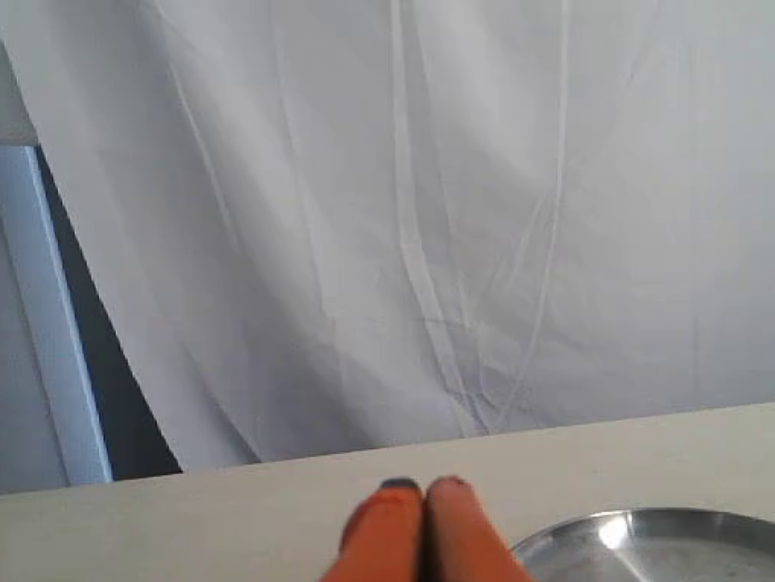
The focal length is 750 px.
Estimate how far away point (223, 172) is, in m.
0.779
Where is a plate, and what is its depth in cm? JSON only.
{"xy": [666, 523], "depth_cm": 52.1}
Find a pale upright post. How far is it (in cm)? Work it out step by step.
Pixel: (49, 305)
Edge pixels: (26, 319), (72, 309)
Size in pixels = √((72 − 26)² + (319 − 309)²) = 47 px
True size ≈ 5.6 cm
Depth = focal length × true size ÷ size in pixels = 750 × 5.6 ÷ 47 = 89.4 cm
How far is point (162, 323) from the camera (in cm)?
84.8
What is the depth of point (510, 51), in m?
0.750
